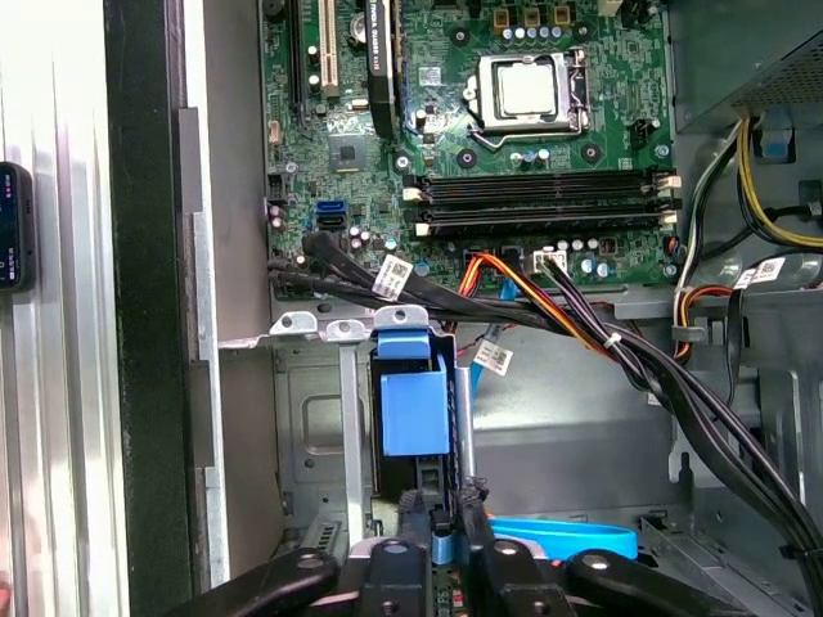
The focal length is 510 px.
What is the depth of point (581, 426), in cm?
31.9
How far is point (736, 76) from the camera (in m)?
0.26
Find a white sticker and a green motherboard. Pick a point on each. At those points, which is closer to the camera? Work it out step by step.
White sticker: pixel (395, 270), depth: about 23.2 cm
Green motherboard: pixel (327, 154), depth: about 30.2 cm
Comparison: 23.2 < 30.2
Closer: white sticker
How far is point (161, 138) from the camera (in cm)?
14.5
